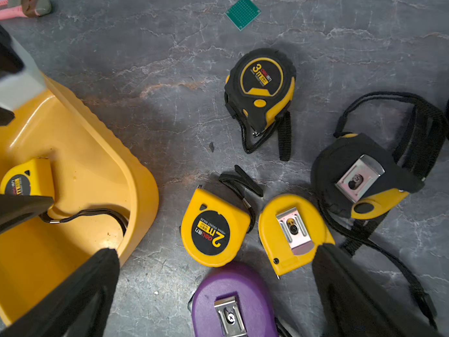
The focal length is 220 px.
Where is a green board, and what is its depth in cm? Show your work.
Position in the image: (243, 13)
Opposite edges: (235, 3), (251, 21)
Apparent span = sqrt((251 - 235)**2 + (21 - 3)**2) = 24 px
Real span ~ 2.9 cm
Depth = focal length * real span / apparent span = 220 * 2.9 / 24 = 26.6 cm
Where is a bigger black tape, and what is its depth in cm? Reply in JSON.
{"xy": [360, 180], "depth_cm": 17.0}
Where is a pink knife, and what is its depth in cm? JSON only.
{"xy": [16, 3], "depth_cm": 32.3}
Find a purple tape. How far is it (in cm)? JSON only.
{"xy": [232, 302], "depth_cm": 18.0}
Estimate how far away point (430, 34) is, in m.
0.205
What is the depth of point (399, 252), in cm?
18.5
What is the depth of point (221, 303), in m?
0.181
